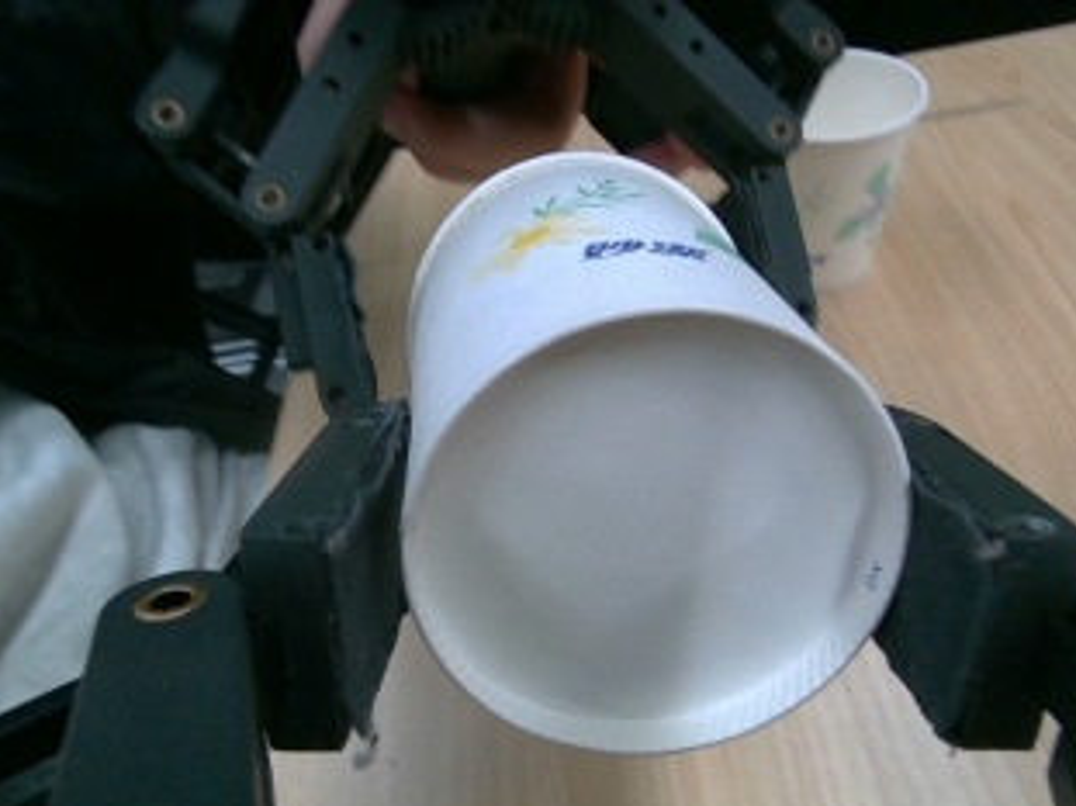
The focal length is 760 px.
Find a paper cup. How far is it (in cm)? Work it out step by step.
Position in the image: (659, 506)
Edges: (425, 639), (787, 312)
Span in the image = sqrt((787 - 425)^2 + (639 - 312)^2) = 488 px
True span: about 5.1 cm
Depth = focal length * true span / span in the image = 760 * 5.1 / 488 = 7.9 cm
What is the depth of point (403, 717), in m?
0.24
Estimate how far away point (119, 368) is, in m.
0.33
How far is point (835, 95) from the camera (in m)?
0.31
